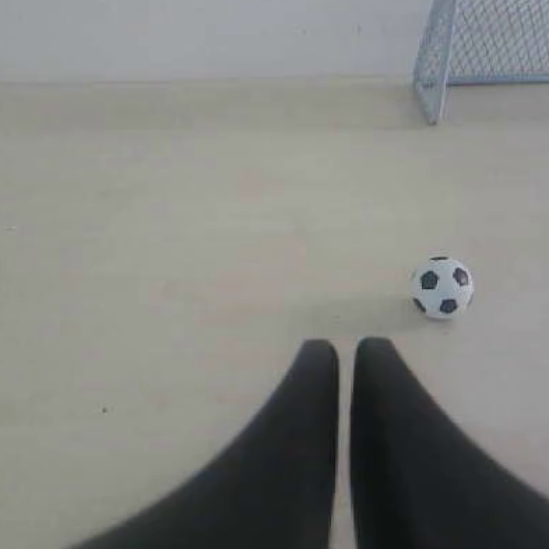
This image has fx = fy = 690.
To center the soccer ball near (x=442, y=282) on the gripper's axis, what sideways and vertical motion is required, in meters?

right: 0.050 m; down: 0.082 m

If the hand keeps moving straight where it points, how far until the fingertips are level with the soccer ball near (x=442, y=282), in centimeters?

~24.1 cm

